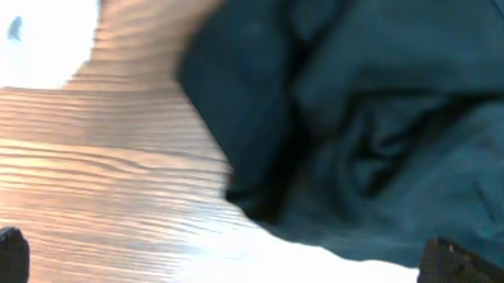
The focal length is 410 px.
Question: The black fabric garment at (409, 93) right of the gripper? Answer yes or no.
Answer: Yes.

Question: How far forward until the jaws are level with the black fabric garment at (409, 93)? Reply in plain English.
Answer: Projected onto the approach axis, the distance from the fingertips to the black fabric garment at (409, 93) comes to 149 mm.

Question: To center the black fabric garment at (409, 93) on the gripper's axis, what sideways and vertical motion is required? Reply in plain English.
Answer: In the gripper frame, pointing the fingers straight at the black fabric garment at (409, 93) calls for a shift of 107 mm to the right and 27 mm down.

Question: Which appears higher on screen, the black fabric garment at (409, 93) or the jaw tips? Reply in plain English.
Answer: In the camera image, the black fabric garment at (409, 93) appears higher than the jaw tips.

